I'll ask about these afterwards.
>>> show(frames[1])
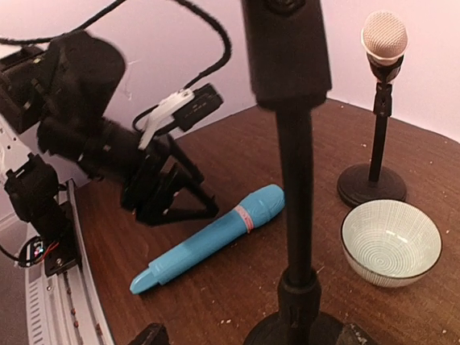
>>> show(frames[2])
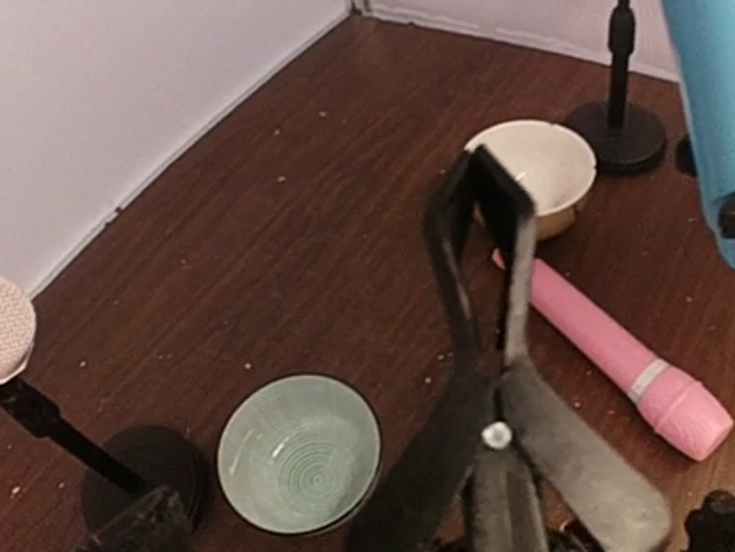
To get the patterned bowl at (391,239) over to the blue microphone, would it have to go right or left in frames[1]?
left
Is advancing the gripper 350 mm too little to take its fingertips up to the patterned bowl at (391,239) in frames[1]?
no
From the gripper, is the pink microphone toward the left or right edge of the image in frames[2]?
right
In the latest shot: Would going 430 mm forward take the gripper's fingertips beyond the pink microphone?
yes
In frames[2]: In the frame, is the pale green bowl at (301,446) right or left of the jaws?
left
